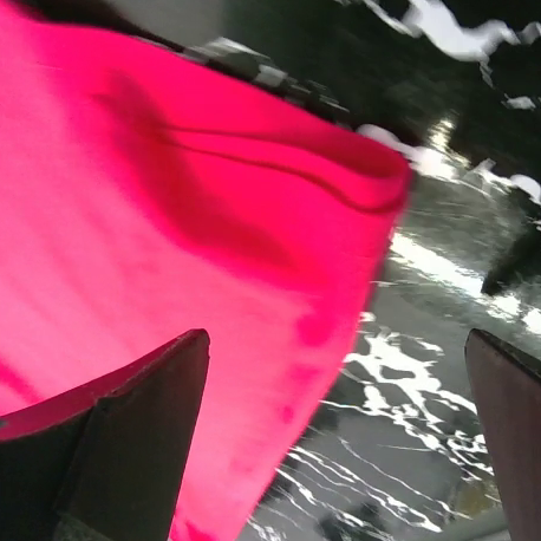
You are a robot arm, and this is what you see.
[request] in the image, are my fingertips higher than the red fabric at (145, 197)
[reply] no
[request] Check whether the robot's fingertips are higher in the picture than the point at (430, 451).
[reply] yes
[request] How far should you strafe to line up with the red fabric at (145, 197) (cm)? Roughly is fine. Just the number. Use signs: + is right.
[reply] -7
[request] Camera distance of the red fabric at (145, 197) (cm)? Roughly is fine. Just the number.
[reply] 18
